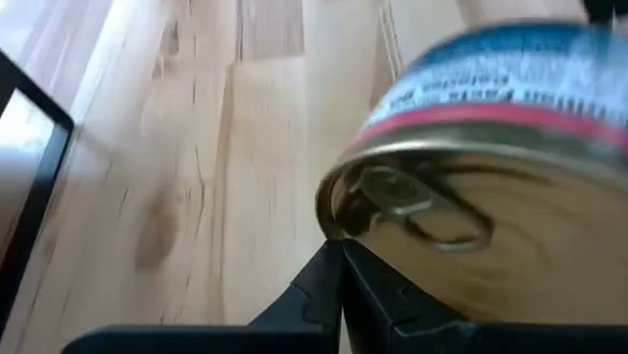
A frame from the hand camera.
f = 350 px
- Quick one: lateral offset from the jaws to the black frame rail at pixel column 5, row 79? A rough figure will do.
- 143mm left
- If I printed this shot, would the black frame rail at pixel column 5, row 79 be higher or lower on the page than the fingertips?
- higher
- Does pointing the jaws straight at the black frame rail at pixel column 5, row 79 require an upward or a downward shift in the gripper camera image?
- up
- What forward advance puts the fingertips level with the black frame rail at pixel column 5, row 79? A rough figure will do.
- 60mm
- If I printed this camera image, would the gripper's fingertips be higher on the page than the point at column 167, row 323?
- yes
